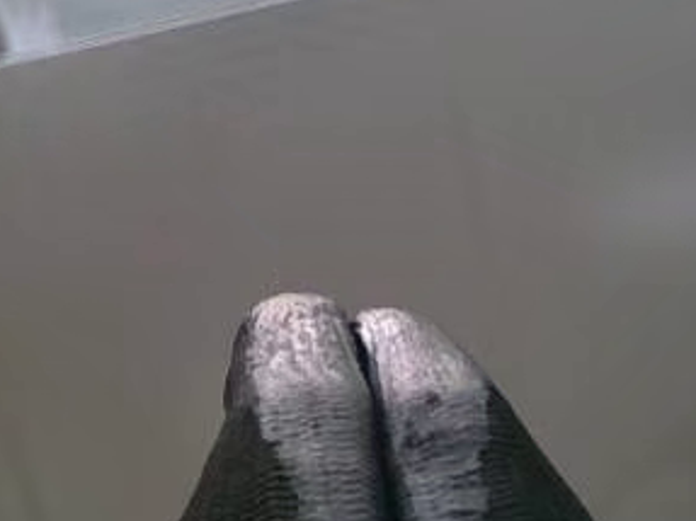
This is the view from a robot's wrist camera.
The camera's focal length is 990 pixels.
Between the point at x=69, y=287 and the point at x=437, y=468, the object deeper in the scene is the point at x=69, y=287.
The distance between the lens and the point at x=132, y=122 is 33 centimeters.
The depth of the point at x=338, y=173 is 36 centimeters.
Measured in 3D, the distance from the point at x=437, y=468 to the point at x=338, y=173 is 30 centimeters.
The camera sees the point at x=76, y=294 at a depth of 33 centimeters.
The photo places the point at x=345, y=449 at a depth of 7 centimeters.
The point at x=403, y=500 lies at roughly 7 centimeters from the camera.
